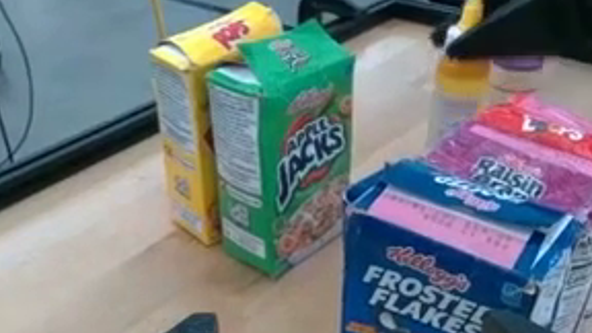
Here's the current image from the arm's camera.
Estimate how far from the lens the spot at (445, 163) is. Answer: 10 inches.
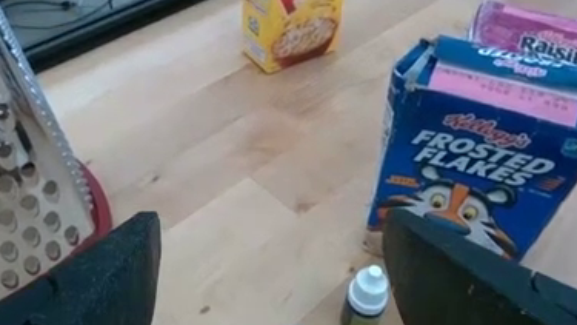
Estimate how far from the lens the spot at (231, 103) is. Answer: 15 inches.
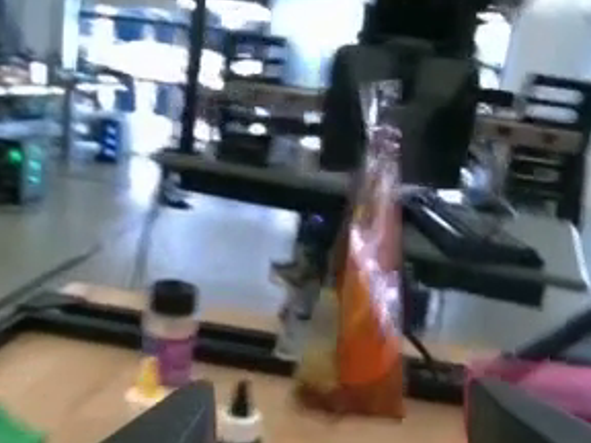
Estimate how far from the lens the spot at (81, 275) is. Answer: 140 inches.
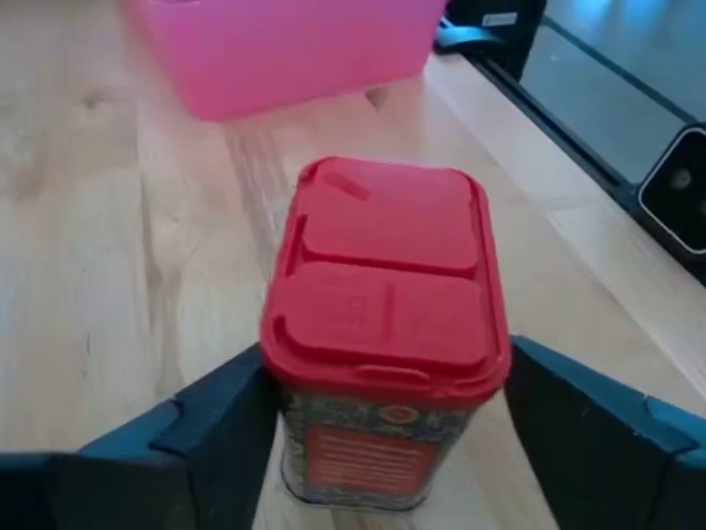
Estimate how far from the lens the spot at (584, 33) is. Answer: 94 inches.
